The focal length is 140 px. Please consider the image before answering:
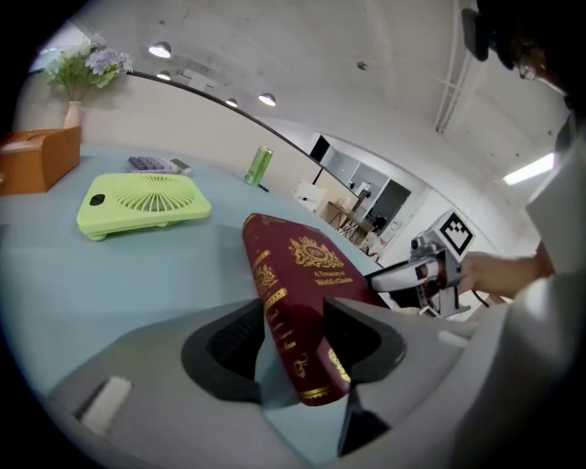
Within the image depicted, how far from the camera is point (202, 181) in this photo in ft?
1.008

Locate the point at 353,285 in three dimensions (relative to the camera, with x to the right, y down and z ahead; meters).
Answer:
(0.066, 0.060, 0.139)

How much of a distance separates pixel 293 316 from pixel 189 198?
196mm

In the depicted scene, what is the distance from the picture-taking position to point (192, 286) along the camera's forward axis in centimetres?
10.9

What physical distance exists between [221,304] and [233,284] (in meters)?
0.028

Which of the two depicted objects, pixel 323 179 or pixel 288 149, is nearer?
pixel 288 149

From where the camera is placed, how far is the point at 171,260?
0.375 feet

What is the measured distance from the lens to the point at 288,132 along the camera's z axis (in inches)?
175.22

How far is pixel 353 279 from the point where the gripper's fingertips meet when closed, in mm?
70

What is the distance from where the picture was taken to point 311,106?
332.0 cm

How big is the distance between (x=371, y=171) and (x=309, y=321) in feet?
18.487

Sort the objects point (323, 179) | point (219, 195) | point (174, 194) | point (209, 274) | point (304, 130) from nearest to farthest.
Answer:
point (209, 274) < point (174, 194) < point (219, 195) < point (323, 179) < point (304, 130)

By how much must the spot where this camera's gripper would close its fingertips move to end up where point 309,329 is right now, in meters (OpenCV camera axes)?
(0.004, 0.022, -0.018)

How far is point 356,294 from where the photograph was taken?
0.131m

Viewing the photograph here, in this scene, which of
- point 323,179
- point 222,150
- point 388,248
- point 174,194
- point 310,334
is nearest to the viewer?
point 310,334

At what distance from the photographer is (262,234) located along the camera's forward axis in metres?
0.167

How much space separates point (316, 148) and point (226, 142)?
186.19 inches

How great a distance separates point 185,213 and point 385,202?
551.7 cm

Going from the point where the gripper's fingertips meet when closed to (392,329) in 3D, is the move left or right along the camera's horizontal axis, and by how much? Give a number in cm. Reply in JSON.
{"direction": "right", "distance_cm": 3.5}

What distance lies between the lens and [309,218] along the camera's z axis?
1.699 ft

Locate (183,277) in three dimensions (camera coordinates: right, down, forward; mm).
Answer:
(-109, 45, 110)

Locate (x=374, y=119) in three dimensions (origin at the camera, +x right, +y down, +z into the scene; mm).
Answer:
(1985, -2748, 2524)

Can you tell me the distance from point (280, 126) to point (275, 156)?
527.0 cm

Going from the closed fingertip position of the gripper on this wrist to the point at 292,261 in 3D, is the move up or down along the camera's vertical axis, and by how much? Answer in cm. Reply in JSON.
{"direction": "up", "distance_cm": 2.2}

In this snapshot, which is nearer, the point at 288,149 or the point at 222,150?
the point at 222,150

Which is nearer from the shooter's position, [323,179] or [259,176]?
[259,176]

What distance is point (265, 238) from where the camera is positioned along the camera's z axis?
161 mm
